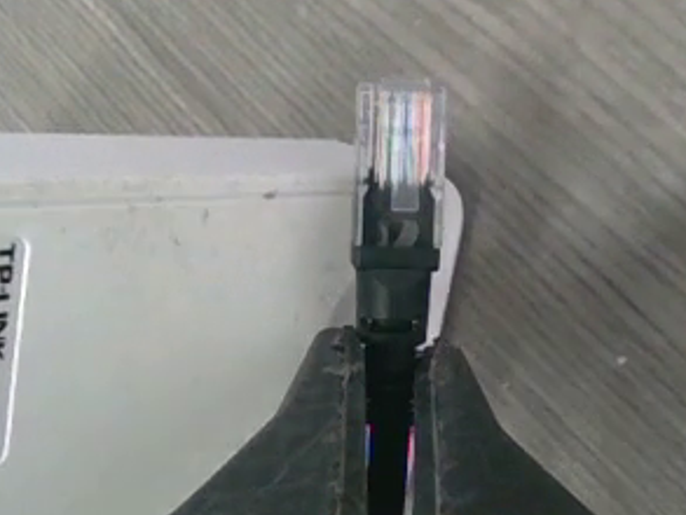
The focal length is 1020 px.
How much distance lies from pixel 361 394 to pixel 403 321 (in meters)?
0.019

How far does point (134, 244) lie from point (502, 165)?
69 millimetres

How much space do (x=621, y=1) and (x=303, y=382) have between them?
0.257 feet

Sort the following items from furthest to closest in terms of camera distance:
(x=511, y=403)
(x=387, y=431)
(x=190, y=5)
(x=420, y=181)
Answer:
(x=190, y=5), (x=511, y=403), (x=420, y=181), (x=387, y=431)

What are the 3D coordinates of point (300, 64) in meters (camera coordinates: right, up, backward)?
(-0.007, 0.035, -0.185)

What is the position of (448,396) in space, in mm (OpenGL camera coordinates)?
(12, -16, -113)

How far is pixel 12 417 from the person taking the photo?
11.6cm

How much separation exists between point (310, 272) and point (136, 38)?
8.5 centimetres

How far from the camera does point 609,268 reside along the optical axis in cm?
15.7

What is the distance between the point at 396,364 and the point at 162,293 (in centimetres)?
3.0

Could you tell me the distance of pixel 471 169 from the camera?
0.168 m

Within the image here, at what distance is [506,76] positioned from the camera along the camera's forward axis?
163mm

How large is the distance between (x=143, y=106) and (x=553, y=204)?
0.090 m

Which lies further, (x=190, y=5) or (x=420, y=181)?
(x=190, y=5)

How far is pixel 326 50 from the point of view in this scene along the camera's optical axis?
181 millimetres

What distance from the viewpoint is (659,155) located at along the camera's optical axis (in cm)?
15.1

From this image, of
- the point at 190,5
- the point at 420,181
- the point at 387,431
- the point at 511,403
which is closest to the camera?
the point at 387,431

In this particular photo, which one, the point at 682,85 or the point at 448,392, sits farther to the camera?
the point at 682,85

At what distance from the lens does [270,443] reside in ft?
0.330

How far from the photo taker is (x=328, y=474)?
3.63 inches

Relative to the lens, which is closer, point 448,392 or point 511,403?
point 448,392

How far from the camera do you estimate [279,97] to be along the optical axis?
18.8 cm

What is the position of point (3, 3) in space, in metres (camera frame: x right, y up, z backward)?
(-0.074, 0.056, -0.226)
